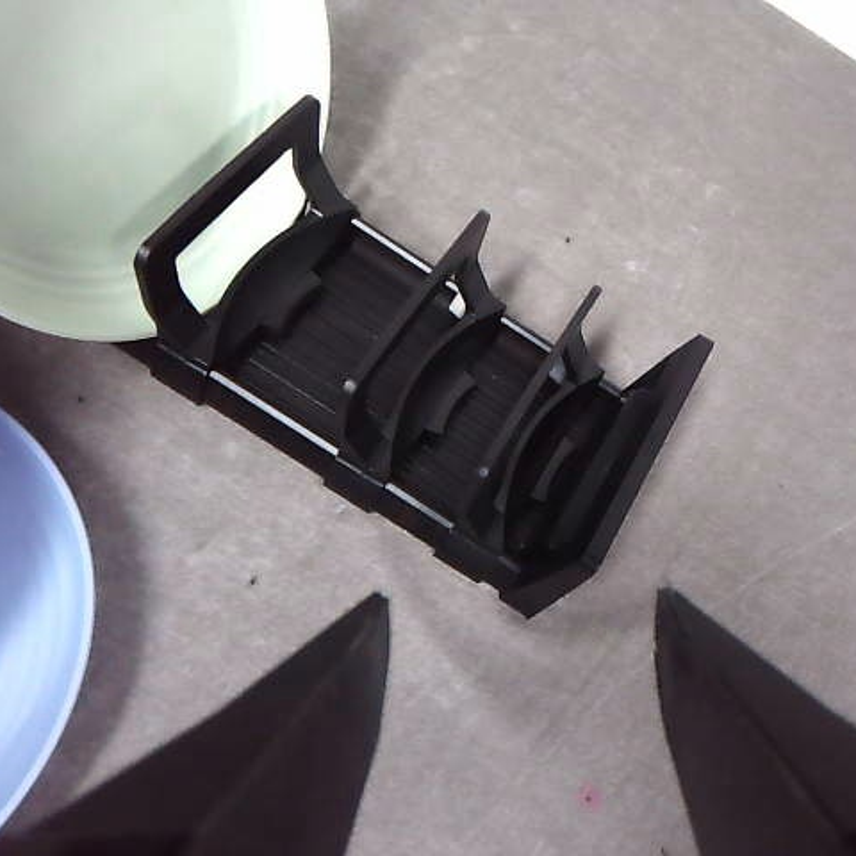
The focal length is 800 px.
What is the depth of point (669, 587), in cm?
36.9
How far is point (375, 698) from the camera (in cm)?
11.1
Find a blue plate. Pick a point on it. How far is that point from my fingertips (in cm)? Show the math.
Where the fingertips would meet: pixel (527, 618), depth ≈ 12.3 cm
Blue plate: pixel (13, 551), depth ≈ 28.5 cm
Forward = object depth − fingertip depth = 28.5 − 12.3 = 16.2 cm
Right of the fingertips ≈ -18.0 cm
Down from the fingertips ≈ 1.5 cm
Distance = √(forward² + right² + down²) = √(16.2² + (-18.0)² + 1.5²) = 24.3 cm
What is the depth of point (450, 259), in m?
0.32
